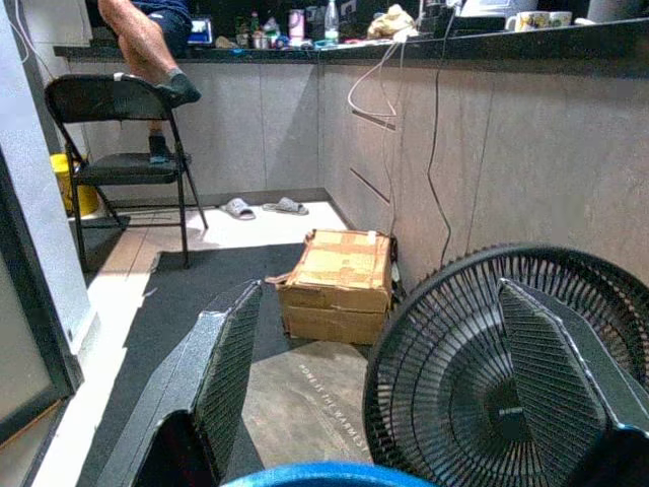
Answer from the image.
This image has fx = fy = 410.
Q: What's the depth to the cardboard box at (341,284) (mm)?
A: About 1141 mm.
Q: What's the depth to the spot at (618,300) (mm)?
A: About 410 mm.
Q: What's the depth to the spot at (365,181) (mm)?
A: About 1612 mm.
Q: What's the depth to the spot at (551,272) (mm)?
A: About 410 mm.
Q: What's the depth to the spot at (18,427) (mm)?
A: About 929 mm.
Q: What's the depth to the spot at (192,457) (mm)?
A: About 71 mm.
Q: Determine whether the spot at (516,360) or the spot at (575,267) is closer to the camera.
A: The spot at (516,360).
